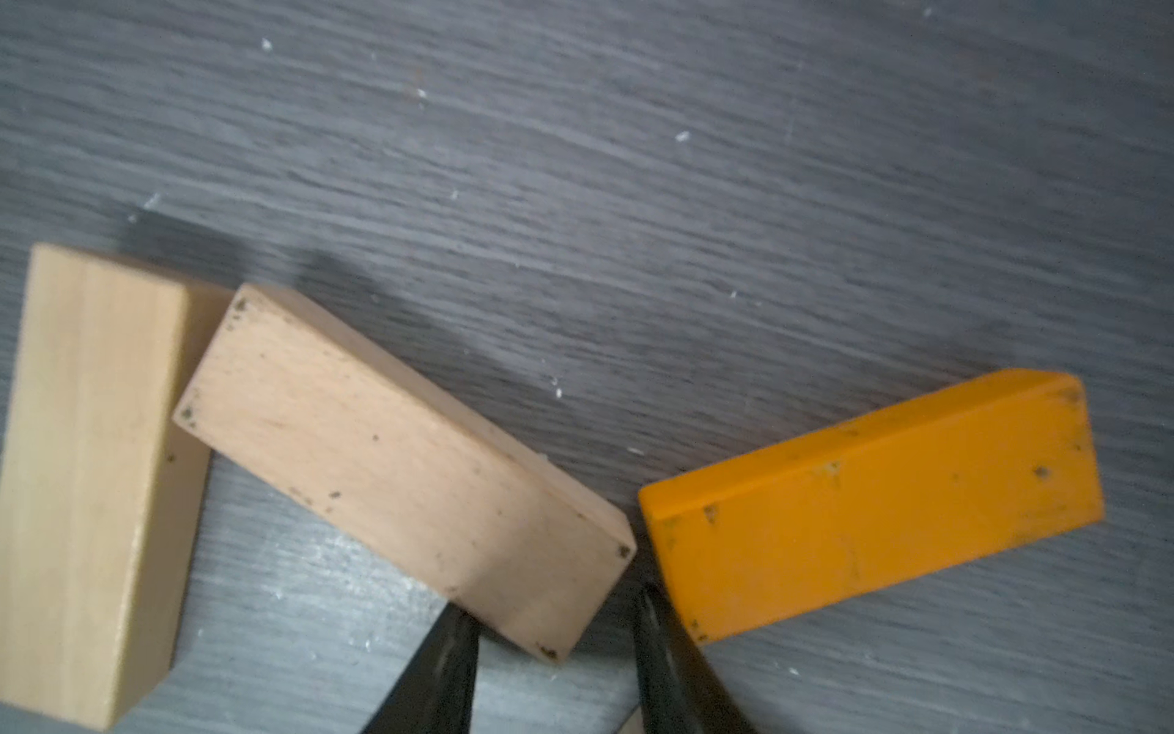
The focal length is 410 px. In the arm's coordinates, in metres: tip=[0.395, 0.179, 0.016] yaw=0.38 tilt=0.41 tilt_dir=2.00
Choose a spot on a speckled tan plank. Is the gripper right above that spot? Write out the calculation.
Speckled tan plank: at (408, 469)
Spot straight below the gripper: (571, 603)
Gap right in the picture ≈ -0.031 m
Gap up in the picture ≈ 0.034 m
Picture right, in the arm's axes = (cos(yaw), sin(yaw)) = (cos(0.38), sin(0.38)) = (0.929, 0.371)
Picture up, in the arm's axes = (-sin(yaw), cos(yaw)) = (-0.371, 0.929)
Move = gap right × picture right + gap up × picture up = -0.031 × (0.929, 0.371) + 0.034 × (-0.371, 0.929) = (-0.041, 0.020) m
Goal = tip + move = (0.395, 0.179) + (-0.041, 0.020) = (0.354, 0.199) m
Distance to move = √((-0.041)² + 0.020²) = 0.046 m
Lined up (within 0.02 m)? 0.046 ≥ 0.02, so no
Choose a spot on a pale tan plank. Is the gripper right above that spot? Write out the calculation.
Pale tan plank: at (96, 475)
Spot straight below the gripper: (571, 603)
Gap right in the picture ≈ -0.092 m
Gap up in the picture ≈ 0.032 m
Picture right, in the arm's axes = (cos(yaw), sin(yaw)) = (cos(0.38), sin(0.38)) = (0.929, 0.371)
Picture up, in the arm's axes = (-sin(yaw), cos(yaw)) = (-0.371, 0.929)
Move = gap right × picture right + gap up × picture up = -0.092 × (0.929, 0.371) + 0.032 × (-0.371, 0.929) = (-0.097, -0.004) m
Goal = tip + move = (0.395, 0.179) + (-0.097, -0.004) = (0.298, 0.175) m
Distance to move = √((-0.097)² + (-0.004)²) = 0.097 m
Lined up (within 0.02 m)? 0.097 ≥ 0.02, so no
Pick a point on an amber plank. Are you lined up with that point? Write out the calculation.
Amber plank: at (869, 503)
Spot straight below the gripper: (571, 603)
Gap right in the picture ≈ 0.059 m
Gap up in the picture ≈ 0.028 m
Picture right, in the arm's axes = (cos(yaw), sin(yaw)) = (cos(0.38), sin(0.38)) = (0.929, 0.371)
Picture up, in the arm's axes = (-sin(yaw), cos(yaw)) = (-0.371, 0.929)
Move = gap right × picture right + gap up × picture up = 0.059 × (0.929, 0.371) + 0.028 × (-0.371, 0.929) = (0.044, 0.048) m
Goal = tip + move = (0.395, 0.179) + (0.044, 0.048) = (0.439, 0.227) m
Distance to move = √(0.044² + 0.048²) = 0.065 m
Lined up (within 0.02 m)? 0.065 ≥ 0.02, so no
